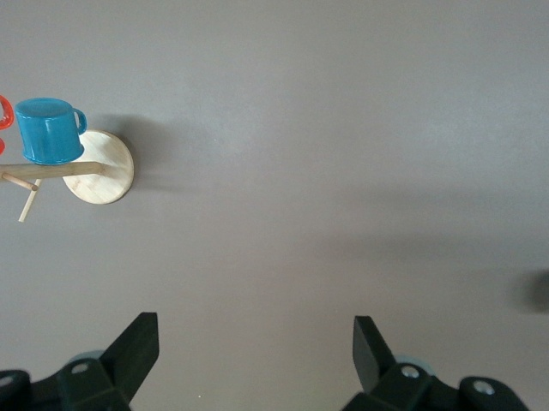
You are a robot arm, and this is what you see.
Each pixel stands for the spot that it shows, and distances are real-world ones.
> For the log: distance between point column 298, row 354 and point column 419, row 293?
25.3cm
> Of point column 306, row 378 and point column 346, row 82, which is a longer way from the camera?
Point column 306, row 378
> Checking: how far is point column 306, row 378 from point column 346, row 82?
55.0cm
> In terms of distance from the camera, does point column 447, row 105 exceed point column 298, row 354? Answer yes or no.
No
